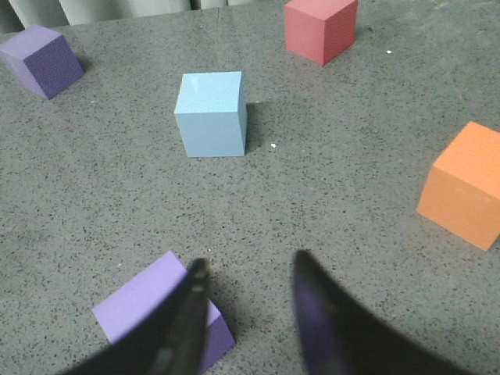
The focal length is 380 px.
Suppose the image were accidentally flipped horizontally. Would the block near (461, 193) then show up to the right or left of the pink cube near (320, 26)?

left

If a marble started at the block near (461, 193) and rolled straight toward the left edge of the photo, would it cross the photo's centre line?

yes

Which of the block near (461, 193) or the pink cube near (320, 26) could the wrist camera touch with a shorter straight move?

the block

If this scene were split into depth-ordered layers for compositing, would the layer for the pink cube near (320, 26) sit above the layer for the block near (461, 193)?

no

